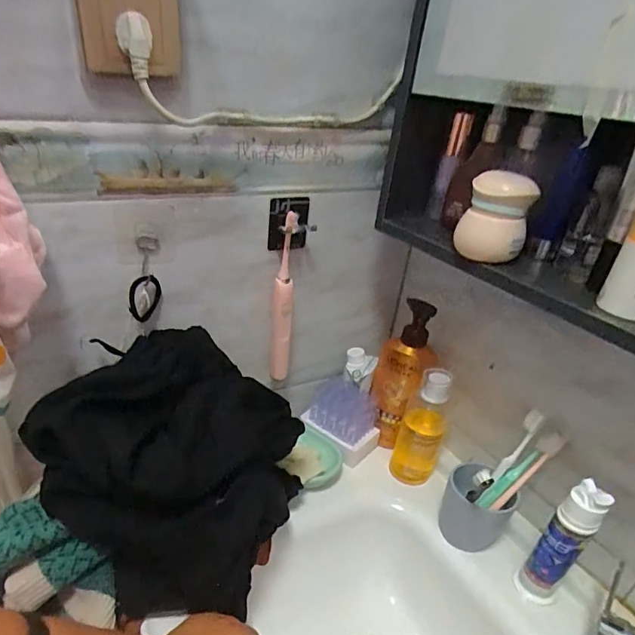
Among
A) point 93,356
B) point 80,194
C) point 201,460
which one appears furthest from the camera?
point 93,356

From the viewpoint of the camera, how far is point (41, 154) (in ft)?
1.530

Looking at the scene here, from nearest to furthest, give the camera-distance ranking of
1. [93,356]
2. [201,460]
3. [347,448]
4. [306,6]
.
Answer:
[201,460] → [93,356] → [306,6] → [347,448]

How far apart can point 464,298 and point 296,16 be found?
39.7 cm

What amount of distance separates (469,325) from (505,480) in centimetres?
20.8

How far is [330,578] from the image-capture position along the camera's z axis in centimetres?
60.6

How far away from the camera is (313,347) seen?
74.8cm

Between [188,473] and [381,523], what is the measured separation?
318 mm

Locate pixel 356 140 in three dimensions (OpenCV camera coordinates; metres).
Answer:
(0.044, -0.214, 0.628)

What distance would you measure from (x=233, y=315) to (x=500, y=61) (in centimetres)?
40.5

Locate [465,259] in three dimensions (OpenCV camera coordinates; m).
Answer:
(0.146, -0.054, 0.500)

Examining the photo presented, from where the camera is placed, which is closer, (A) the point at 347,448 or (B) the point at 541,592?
(B) the point at 541,592

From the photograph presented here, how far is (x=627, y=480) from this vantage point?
52.6cm

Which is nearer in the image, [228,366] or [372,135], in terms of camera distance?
[228,366]

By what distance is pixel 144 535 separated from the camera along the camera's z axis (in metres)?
0.427

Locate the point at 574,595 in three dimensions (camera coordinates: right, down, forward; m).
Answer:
(0.298, 0.326, 0.531)

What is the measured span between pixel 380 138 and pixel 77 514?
560mm

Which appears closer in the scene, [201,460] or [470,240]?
[201,460]

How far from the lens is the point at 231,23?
504mm

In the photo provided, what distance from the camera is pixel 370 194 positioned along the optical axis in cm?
65.6

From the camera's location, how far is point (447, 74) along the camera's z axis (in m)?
0.522

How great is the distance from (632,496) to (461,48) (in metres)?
0.498

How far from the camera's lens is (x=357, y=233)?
68.3 cm
